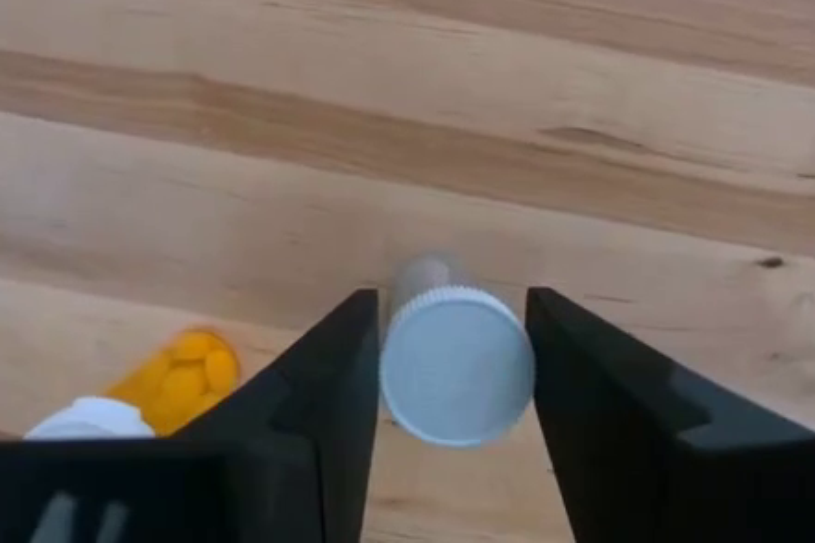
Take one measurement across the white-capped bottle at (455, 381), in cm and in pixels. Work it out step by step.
Actual size ~ 2.7 cm
Edges: (444, 446), (472, 285)
Size in the image = sqrt((472 - 444)**2 + (446 - 285)**2) = 163 px
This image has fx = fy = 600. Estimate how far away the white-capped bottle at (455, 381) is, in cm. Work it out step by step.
Depth = focal length * actual size / size in the image = 600 * 2.7 / 163 = 9.9 cm
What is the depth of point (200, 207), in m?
0.154
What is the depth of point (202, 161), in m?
0.153
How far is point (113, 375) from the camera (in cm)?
15.8
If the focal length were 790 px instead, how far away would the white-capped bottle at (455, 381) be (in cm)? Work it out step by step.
Depth = focal length * actual size / size in the image = 790 * 2.7 / 163 = 13.1 cm
